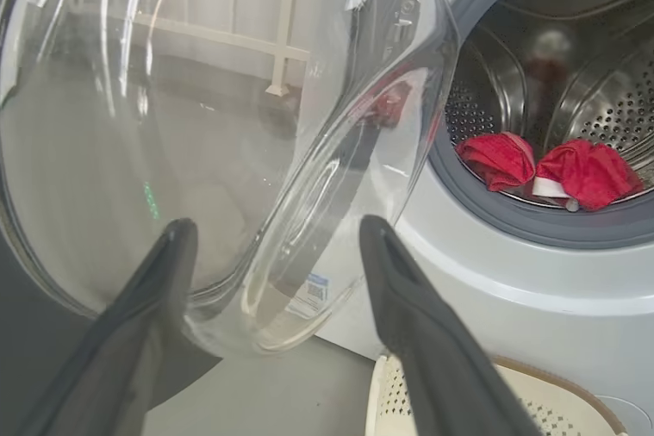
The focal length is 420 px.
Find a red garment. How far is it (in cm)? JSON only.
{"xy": [584, 165], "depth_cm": 50.9}
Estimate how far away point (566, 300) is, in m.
0.507
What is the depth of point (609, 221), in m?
0.465
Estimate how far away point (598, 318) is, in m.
0.494
